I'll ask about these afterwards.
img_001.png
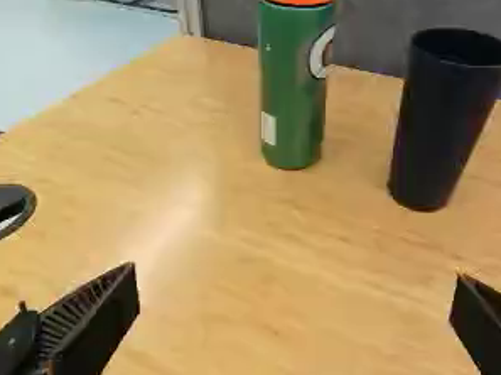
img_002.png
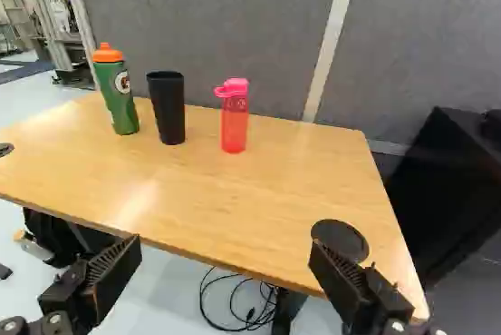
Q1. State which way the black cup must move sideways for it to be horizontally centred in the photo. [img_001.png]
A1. left

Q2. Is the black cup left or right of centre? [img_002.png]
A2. left

